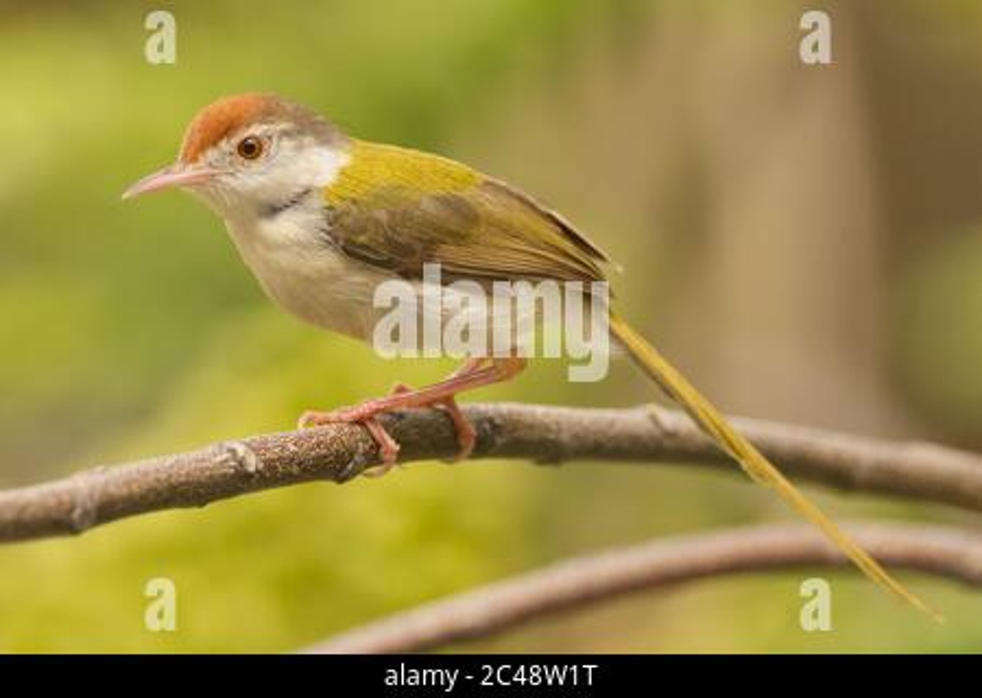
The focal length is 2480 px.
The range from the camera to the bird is 0.332 m.
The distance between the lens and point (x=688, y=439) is 0.346 m.
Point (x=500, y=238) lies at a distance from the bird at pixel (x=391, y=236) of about 0.015 m.
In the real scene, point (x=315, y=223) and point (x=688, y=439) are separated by 0.061 m, point to point.
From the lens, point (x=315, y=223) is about 0.328 m away.
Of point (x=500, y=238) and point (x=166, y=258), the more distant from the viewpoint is point (x=166, y=258).
